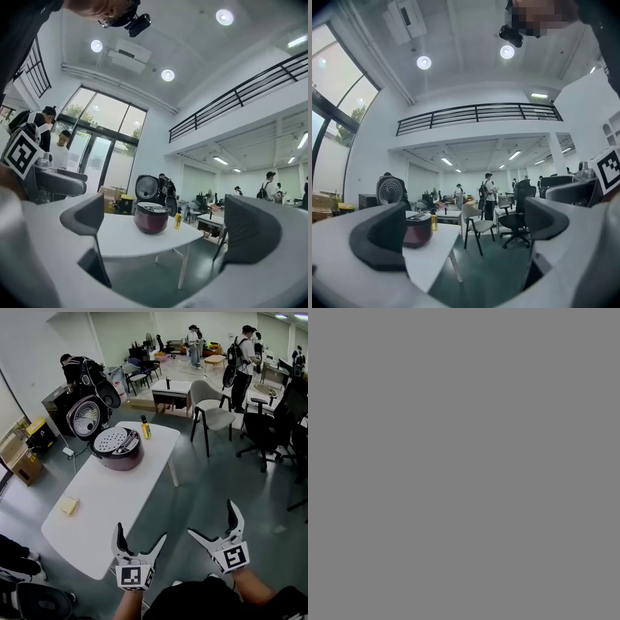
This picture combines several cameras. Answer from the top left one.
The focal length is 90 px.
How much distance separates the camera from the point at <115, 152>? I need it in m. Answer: 3.34 m.
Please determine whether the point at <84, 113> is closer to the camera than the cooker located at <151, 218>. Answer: No.
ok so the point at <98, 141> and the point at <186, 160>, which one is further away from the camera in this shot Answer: The point at <186, 160>.
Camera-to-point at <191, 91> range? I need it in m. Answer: 3.22 m.
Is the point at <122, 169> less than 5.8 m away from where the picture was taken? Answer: Yes.
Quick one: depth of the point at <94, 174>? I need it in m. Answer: 2.87 m.
